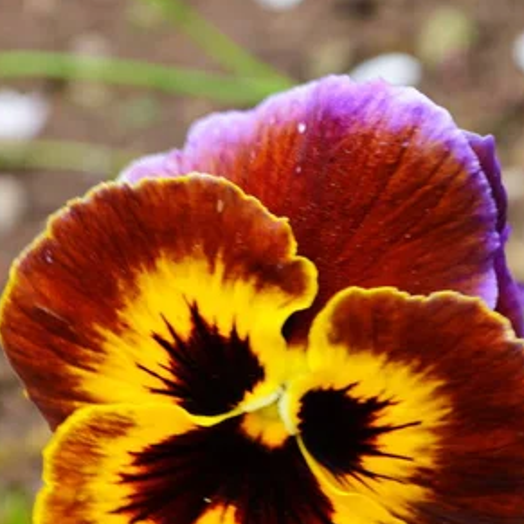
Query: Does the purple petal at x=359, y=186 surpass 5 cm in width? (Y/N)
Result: N.
